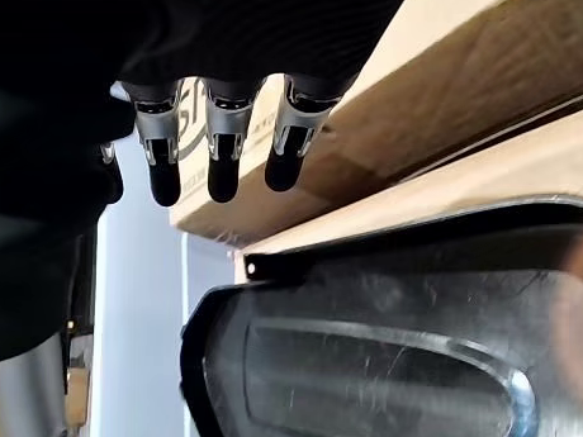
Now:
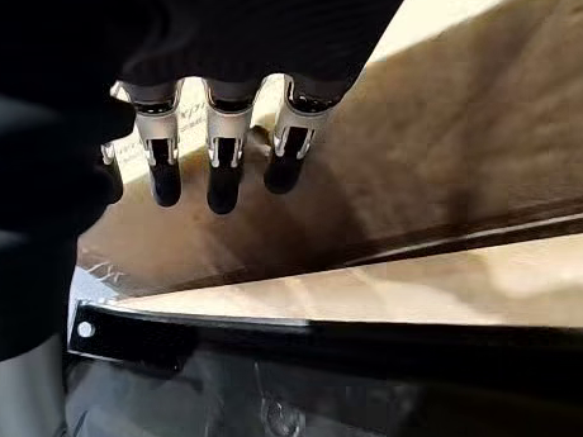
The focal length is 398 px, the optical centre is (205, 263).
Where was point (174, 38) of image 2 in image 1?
on the gripper
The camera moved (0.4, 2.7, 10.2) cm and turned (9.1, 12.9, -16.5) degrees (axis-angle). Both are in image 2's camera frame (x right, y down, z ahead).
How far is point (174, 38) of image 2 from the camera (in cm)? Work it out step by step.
Same point in image 1: it moves with the camera, so can't triangulate
Estimated depth: about 6.5 cm
